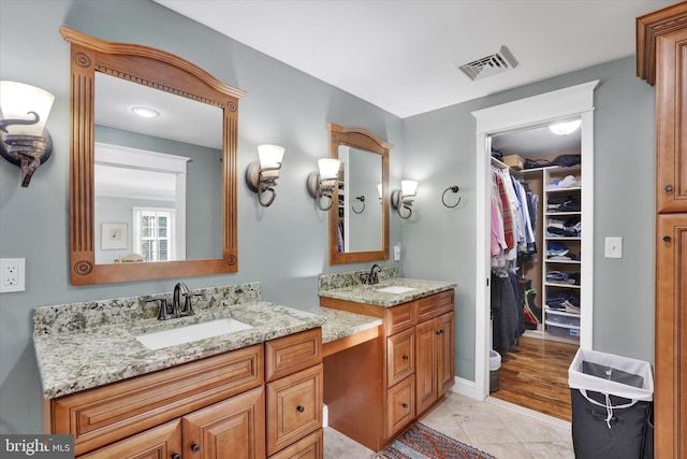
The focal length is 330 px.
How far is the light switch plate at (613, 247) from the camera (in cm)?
210.9
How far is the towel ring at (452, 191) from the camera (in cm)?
286.3
